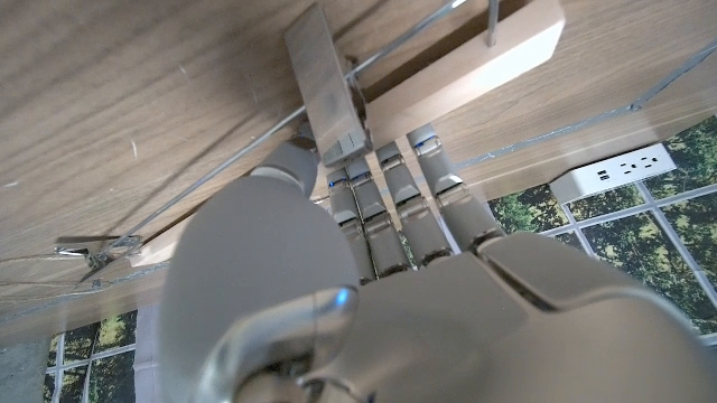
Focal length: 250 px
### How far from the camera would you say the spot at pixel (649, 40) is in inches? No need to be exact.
Somewhere near 5 inches.

